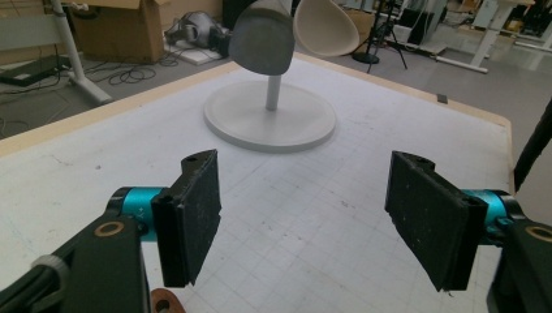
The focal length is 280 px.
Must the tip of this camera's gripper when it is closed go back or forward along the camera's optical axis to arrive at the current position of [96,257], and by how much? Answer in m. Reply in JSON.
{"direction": "back", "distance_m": 0.059}

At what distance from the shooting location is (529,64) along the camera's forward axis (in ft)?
10.859

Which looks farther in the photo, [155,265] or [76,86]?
[76,86]

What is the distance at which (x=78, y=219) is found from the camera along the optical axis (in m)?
0.263

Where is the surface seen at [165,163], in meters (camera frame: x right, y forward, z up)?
(-0.131, 0.338, -0.010)

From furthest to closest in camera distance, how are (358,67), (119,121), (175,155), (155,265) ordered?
(358,67)
(119,121)
(175,155)
(155,265)

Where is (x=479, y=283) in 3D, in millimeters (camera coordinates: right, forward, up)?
(185, 253, -116)

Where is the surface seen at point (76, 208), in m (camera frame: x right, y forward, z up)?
(-0.194, 0.273, -0.051)

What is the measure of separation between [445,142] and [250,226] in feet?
1.167

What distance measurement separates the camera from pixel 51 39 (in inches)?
59.85

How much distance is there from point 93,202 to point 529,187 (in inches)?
75.59

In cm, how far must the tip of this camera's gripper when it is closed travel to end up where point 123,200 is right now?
6.4

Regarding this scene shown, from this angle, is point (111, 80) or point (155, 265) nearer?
point (155, 265)

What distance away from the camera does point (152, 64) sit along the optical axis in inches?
82.29

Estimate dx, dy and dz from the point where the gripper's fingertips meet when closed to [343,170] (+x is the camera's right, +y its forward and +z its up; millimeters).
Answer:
(77, 252, -12)

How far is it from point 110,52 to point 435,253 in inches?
97.48

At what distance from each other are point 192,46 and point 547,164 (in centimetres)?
259.7

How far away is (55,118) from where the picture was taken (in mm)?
1422

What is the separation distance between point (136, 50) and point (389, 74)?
2.107m

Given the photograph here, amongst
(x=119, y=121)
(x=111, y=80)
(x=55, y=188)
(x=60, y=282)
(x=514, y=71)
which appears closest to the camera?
(x=60, y=282)

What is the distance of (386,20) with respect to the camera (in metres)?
2.865

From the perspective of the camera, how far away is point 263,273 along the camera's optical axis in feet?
0.788

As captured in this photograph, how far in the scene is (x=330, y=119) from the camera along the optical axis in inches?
17.48

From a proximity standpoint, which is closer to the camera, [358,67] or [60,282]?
[60,282]

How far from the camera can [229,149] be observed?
14.74 inches

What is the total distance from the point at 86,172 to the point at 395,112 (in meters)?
0.484

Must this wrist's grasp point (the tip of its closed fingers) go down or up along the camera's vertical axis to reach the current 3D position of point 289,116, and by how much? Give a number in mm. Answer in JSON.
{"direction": "up", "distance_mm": 66}
